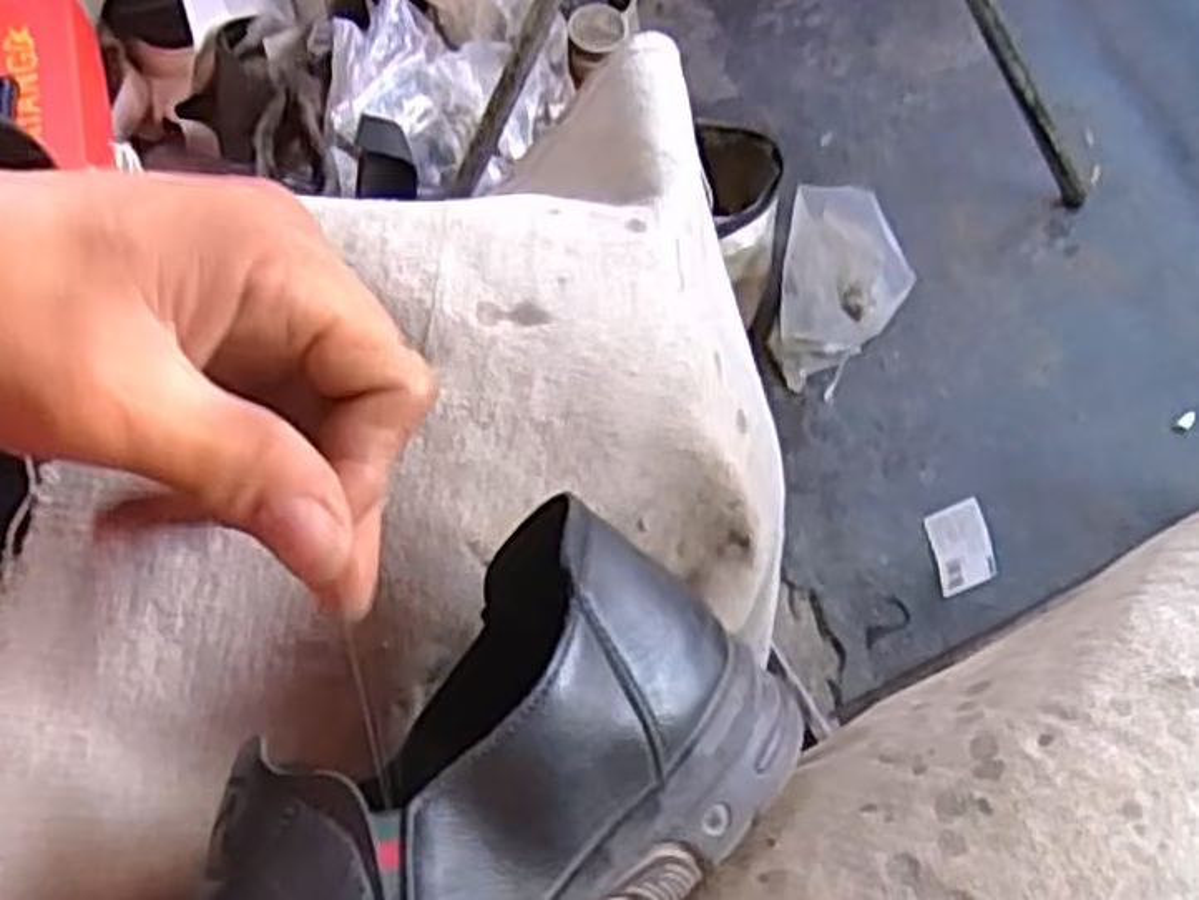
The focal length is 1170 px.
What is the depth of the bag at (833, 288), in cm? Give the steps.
Edges: (838, 186), (799, 392)
True span ~ 14.1 cm
Span in the image = sqrt((838 - 799)**2 + (392 - 186)**2) = 210 px
Distance from the camera = focal length * true span / span in the image = 1170 * 14.1 / 210 = 78.6 cm
